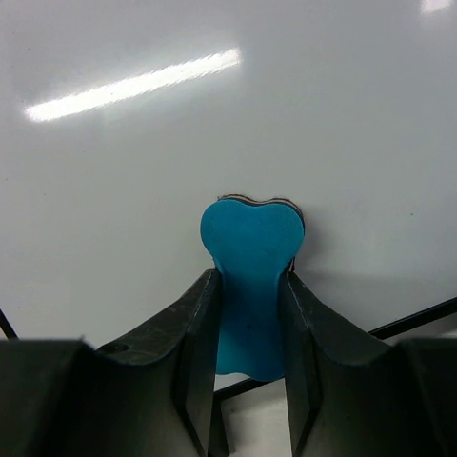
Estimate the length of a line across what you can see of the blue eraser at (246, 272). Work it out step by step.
Actual size ≈ 6.8 cm
Edges: (232, 373), (256, 201)
Size in pixels = √((256 - 232)² + (373 - 201)²) = 174 px
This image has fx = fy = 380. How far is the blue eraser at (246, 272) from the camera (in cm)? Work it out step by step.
Distance = focal length · actual size / size in pixels = 380 · 6.8 / 174 = 14.9 cm
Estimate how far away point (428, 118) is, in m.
0.138
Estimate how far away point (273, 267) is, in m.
0.140
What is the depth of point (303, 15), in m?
0.142
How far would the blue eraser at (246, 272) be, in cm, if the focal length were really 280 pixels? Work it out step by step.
Distance = focal length · actual size / size in pixels = 280 · 6.8 / 174 = 10.9 cm
